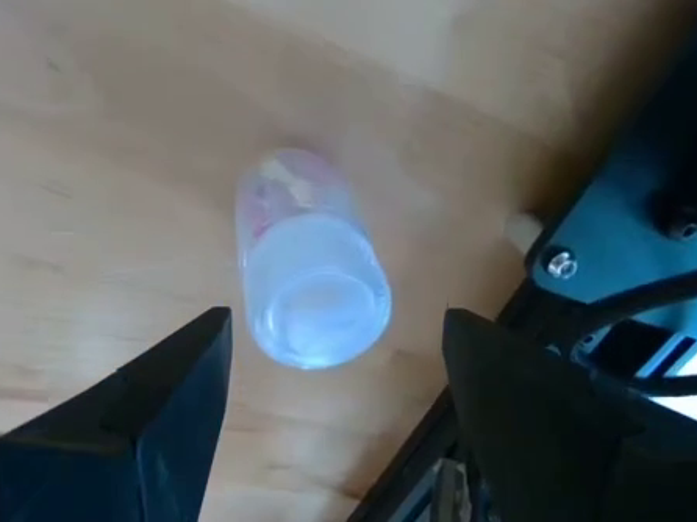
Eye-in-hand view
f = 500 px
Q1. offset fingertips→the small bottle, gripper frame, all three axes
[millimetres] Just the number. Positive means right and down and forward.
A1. [-9, -13, 3]

